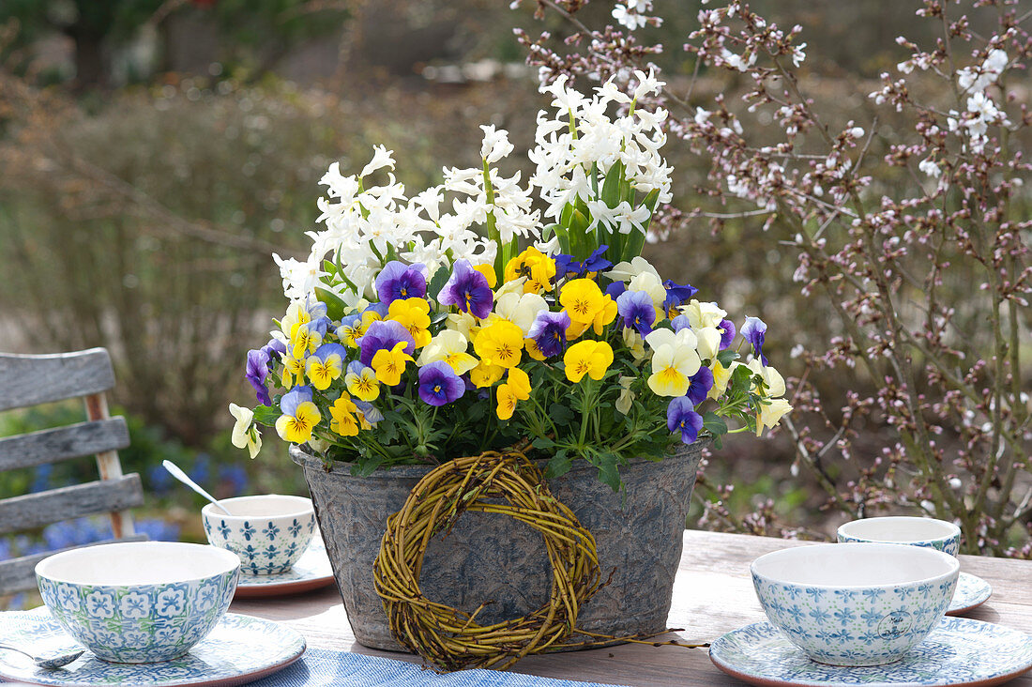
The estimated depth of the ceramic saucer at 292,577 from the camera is 1.6 metres.
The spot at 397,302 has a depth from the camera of 1.3 metres.
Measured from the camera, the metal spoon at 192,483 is 1.5 metres away.
